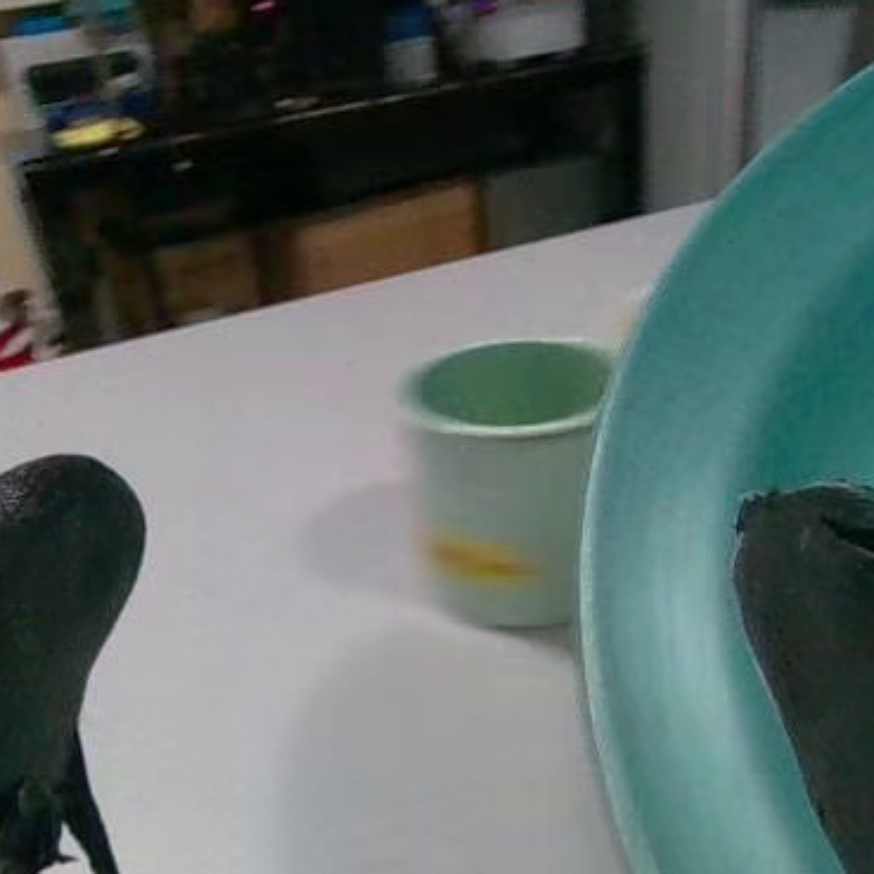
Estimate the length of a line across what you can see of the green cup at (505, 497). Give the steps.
Real span: about 10.9 cm
Edges: (505, 342), (505, 628)
Apparent span = 628 - 342 = 286 px
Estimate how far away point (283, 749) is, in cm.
31.3
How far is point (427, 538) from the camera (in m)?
0.35
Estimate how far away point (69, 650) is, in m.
0.08
